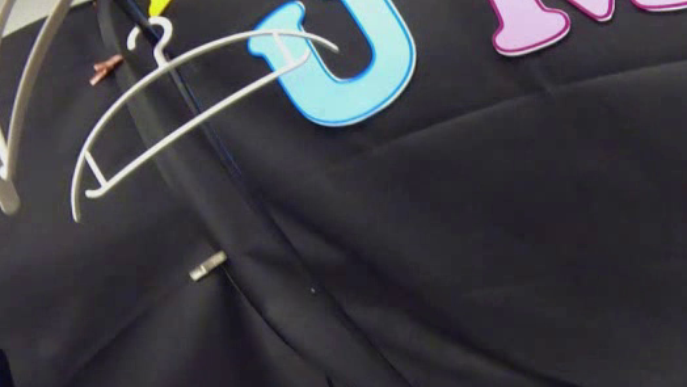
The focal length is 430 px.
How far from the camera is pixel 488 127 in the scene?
1.872 ft

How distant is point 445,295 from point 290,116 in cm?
49.9

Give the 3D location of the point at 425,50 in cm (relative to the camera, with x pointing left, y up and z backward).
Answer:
(-10.2, 24.0, -57.8)

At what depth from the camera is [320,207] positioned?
860mm

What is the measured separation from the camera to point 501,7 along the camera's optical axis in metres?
0.479

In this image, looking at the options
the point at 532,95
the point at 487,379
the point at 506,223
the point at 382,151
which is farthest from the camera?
the point at 487,379

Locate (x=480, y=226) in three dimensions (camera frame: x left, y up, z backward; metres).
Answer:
(-0.224, -0.060, -0.657)

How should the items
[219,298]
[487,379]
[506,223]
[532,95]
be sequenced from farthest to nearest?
[219,298] → [487,379] → [506,223] → [532,95]

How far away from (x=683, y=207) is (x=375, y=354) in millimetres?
589

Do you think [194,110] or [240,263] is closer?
[194,110]

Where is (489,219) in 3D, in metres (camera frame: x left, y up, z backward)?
(-0.234, -0.046, -0.641)

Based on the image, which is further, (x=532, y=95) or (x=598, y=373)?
(x=598, y=373)

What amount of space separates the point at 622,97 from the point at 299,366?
1082 millimetres

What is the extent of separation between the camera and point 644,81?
401 mm

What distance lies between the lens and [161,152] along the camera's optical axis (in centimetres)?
102.6

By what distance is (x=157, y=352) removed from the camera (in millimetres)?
936

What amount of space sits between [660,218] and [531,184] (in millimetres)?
200

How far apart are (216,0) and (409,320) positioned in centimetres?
92.3

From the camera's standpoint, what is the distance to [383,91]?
648mm

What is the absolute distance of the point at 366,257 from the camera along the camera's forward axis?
853mm

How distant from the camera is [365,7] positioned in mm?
597

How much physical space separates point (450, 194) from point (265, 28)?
0.491 m

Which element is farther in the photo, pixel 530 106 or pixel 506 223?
pixel 506 223
